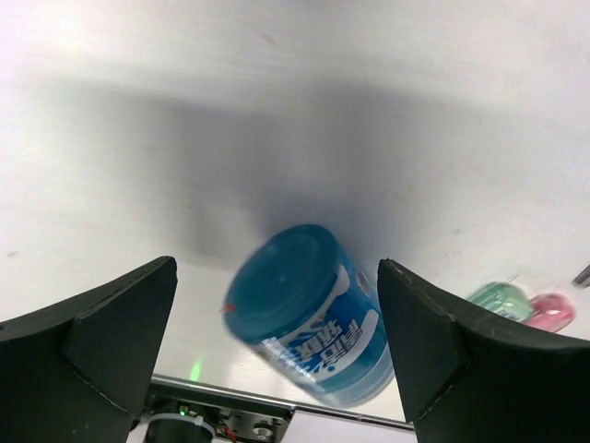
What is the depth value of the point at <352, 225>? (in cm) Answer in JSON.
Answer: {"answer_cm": 18.2}
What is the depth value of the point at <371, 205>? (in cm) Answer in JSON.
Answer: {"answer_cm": 17.3}
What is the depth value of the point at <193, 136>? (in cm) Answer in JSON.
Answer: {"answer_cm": 15.9}
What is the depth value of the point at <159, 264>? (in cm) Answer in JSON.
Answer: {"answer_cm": 13.5}
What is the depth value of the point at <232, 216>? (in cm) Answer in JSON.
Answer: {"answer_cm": 18.8}
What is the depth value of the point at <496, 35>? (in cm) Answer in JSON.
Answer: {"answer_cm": 12.0}
